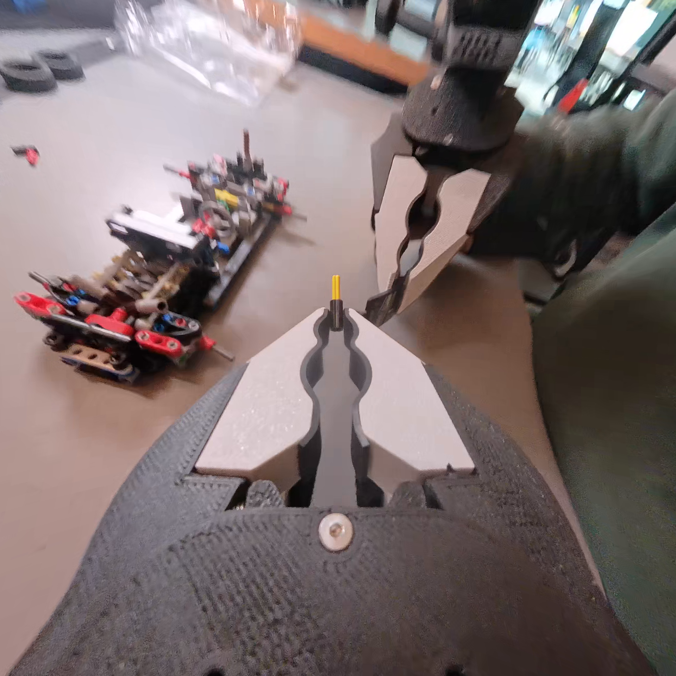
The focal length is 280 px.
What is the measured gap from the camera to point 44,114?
11.02 inches

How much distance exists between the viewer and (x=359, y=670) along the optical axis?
0.121ft

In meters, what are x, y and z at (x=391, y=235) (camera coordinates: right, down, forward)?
(0.035, -0.067, 0.185)

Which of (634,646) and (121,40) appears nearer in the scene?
(634,646)

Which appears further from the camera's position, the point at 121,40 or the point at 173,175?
the point at 121,40

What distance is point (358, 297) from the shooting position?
252mm

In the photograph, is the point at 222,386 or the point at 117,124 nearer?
the point at 222,386

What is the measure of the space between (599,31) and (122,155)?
12.584 ft

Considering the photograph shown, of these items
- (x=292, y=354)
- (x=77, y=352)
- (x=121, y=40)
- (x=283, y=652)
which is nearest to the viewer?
(x=283, y=652)

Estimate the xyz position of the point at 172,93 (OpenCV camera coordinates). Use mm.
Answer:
(-213, -315, 365)

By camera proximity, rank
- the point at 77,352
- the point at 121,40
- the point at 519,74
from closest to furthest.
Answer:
the point at 77,352 < the point at 121,40 < the point at 519,74

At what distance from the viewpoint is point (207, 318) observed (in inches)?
8.03

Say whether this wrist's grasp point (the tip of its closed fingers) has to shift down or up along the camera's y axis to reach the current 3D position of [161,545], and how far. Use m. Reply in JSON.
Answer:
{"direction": "down", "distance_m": 0.052}

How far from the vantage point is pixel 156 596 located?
1.68 inches

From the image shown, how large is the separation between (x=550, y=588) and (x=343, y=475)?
136 mm

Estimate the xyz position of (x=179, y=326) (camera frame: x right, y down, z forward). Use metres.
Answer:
(-0.093, -0.007, 0.166)

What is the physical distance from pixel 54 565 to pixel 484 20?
327 mm

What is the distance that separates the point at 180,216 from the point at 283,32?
48.4 centimetres

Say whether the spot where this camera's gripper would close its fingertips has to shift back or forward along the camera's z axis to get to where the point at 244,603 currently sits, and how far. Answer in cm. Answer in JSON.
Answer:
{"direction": "back", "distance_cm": 11.0}

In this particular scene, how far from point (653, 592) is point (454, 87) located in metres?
0.32

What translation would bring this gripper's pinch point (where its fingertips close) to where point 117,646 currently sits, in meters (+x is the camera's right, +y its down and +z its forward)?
(-0.030, 0.056, -0.114)

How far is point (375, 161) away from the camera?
192 millimetres

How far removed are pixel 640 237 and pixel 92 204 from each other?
47.7 centimetres

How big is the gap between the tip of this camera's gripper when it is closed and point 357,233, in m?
0.18

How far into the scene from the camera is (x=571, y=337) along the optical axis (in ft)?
0.74

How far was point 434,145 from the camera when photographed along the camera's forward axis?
184 mm

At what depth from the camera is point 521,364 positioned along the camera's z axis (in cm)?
25.7
